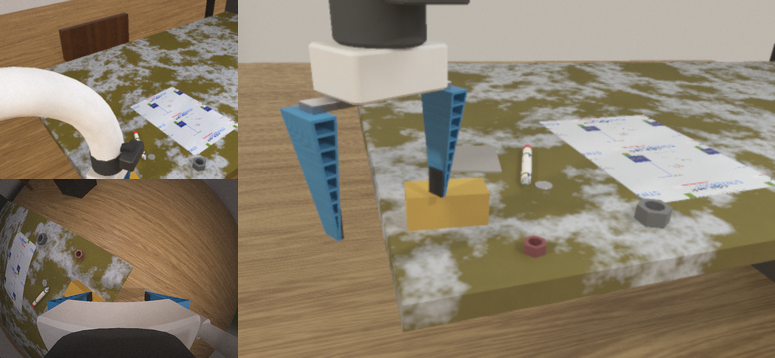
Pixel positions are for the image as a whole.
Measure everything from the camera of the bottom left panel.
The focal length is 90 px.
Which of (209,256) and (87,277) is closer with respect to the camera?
(87,277)

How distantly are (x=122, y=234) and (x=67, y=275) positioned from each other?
892 millimetres

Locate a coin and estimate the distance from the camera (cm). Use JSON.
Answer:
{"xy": [44, 283], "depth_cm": 19.8}

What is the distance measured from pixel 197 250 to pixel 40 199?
9.741 feet

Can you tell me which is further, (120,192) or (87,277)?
(120,192)

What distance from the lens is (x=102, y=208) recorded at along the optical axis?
0.993 metres

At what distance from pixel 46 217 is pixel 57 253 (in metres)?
1.468

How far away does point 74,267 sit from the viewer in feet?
0.669

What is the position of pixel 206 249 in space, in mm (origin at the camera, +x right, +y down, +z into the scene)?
(1431, -317, 1009)

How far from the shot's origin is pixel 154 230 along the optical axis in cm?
99.4

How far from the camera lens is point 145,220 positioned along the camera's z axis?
0.997 metres

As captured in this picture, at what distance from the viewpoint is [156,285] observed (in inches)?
38.16

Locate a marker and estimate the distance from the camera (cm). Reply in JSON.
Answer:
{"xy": [40, 296], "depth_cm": 18.7}

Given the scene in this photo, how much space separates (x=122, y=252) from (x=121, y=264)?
785 mm

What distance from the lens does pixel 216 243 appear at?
3.363ft

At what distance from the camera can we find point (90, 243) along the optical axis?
0.679 ft

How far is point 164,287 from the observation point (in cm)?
97.1

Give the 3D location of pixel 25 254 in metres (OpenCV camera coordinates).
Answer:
(-0.329, -0.050, 0.201)

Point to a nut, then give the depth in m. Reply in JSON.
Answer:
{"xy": [77, 253], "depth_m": 0.202}
